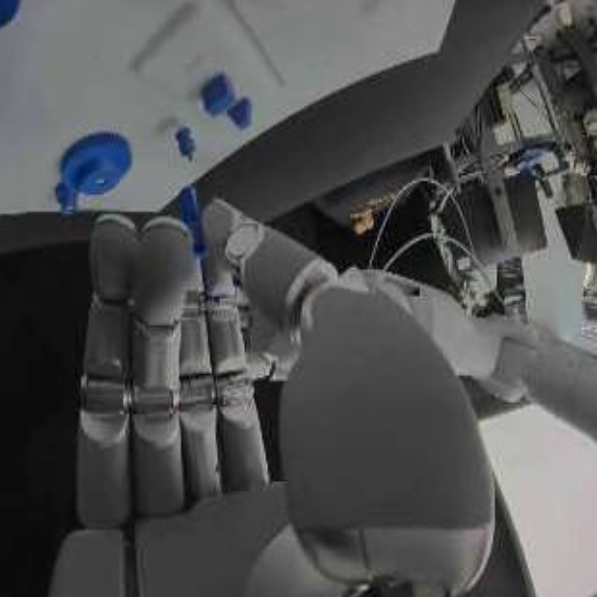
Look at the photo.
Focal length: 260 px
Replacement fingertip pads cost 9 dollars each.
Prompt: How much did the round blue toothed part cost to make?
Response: Can't tell from the photo

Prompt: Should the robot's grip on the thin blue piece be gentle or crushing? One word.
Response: Gentle

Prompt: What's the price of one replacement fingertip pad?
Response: 9 dollars

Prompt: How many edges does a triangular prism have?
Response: Nine edges

Prompt: How far is the point located at (97,164) from me, looking through this camera? Roughly is fine. Answer in a sentence.
Response: Seen from the camera, the point located at (97,164) lies at a depth of 16 centimetres.

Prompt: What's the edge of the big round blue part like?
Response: Ridged with small teeth

